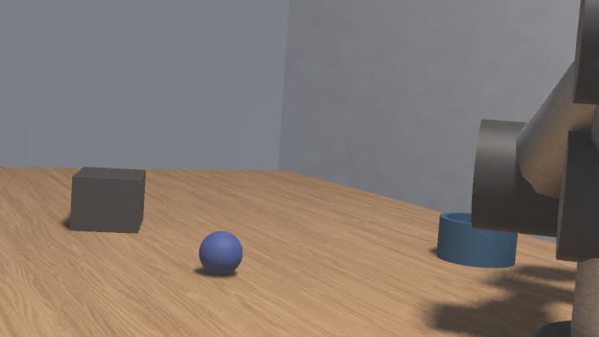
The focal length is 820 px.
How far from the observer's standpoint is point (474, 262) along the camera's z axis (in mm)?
927

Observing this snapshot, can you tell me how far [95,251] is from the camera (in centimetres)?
87.4

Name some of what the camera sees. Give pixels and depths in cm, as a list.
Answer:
- box (108, 200): 97.9 cm
- ball (220, 252): 78.7 cm

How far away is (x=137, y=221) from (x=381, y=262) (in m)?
0.30

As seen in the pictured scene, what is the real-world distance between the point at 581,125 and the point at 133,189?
592 millimetres

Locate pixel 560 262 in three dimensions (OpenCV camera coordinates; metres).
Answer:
(0.312, 0.113, 0.984)

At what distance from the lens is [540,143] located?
57.1 cm

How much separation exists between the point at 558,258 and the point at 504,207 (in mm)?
78

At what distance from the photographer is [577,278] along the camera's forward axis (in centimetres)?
54.1

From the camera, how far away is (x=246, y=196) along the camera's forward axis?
1362mm

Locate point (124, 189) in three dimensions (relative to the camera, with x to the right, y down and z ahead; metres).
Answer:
(-0.207, 0.025, 0.980)

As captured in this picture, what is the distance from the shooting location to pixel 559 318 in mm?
731

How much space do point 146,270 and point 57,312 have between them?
164 millimetres

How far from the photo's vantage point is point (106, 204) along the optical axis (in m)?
0.98

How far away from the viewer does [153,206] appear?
1.20 meters
